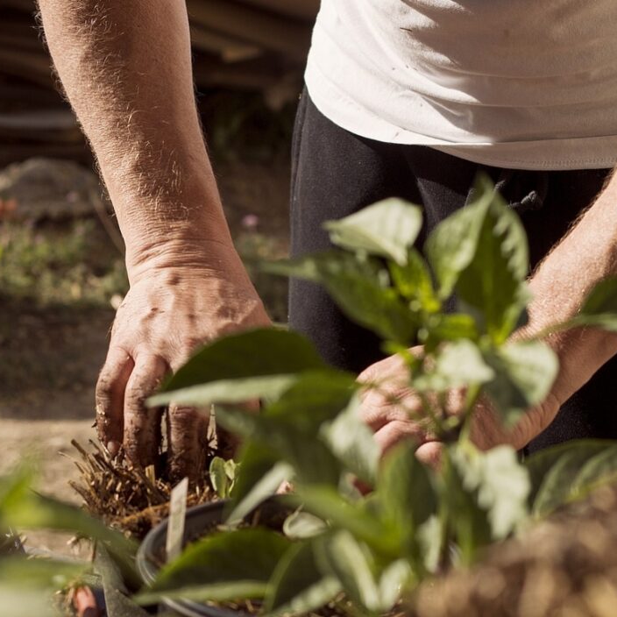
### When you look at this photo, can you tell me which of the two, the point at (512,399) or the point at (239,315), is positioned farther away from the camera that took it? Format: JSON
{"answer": "point at (239,315)"}

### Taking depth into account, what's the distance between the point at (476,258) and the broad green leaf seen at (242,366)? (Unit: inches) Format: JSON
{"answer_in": 6.4}

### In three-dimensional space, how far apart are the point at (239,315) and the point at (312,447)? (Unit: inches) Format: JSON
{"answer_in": 21.3}

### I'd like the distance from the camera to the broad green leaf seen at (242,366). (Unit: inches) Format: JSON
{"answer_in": 39.4}

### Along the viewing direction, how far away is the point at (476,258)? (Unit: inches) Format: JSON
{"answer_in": 38.3}

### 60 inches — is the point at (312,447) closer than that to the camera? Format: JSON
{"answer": true}

